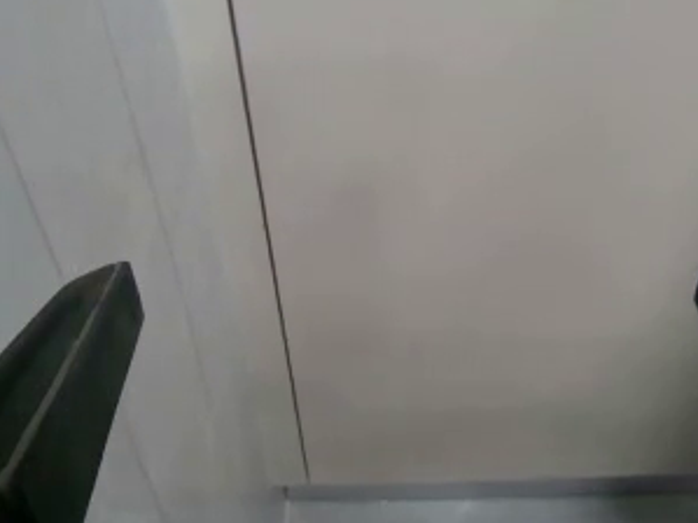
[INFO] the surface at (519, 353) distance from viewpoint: 61 centimetres
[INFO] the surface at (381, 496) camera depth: 80 centimetres
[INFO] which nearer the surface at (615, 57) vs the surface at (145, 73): the surface at (145, 73)
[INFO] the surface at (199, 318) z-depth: 46 centimetres
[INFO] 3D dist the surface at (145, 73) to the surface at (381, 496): 57 centimetres
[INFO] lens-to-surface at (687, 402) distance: 65 centimetres
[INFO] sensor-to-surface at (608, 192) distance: 50 centimetres
